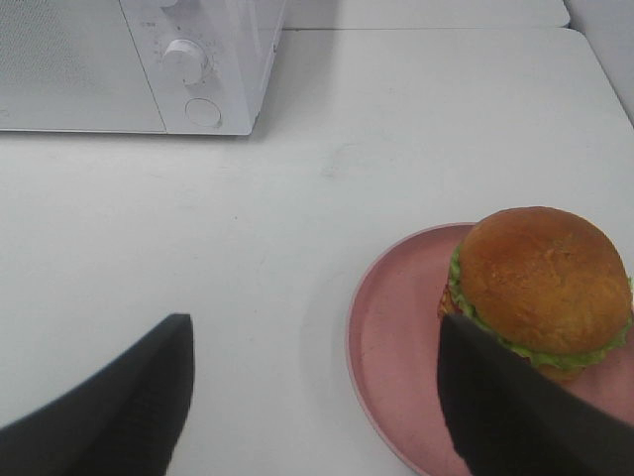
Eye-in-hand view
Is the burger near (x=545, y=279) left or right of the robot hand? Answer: I'd say right.
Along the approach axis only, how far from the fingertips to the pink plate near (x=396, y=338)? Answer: Roughly 21.6cm ahead of the tips.
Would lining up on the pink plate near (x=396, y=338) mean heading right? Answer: yes
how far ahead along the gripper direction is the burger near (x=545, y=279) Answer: Approximately 15.0cm.
